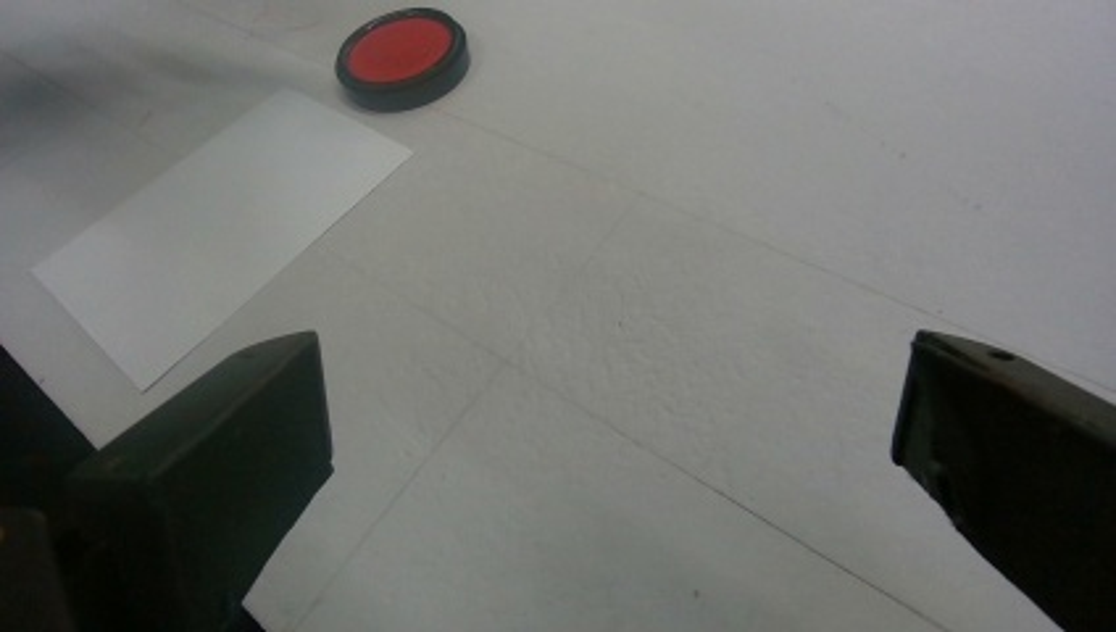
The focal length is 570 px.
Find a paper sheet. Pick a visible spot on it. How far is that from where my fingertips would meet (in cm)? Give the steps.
Where the fingertips would meet: pixel (602, 348), depth ≈ 11.2 cm
Paper sheet: pixel (172, 262), depth ≈ 25.0 cm
Forward = object depth - fingertip depth = 25.0 - 11.2 = 13.8 cm
Right of the fingertips ≈ -17.8 cm
Down from the fingertips ≈ -3.0 cm
Distance = √(forward² + right² + down²) = √(13.8² + (-17.8)² + (-3.0)²) = 22.7 cm
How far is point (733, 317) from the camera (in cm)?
20.3
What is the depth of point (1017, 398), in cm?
6.9
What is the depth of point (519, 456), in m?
0.186
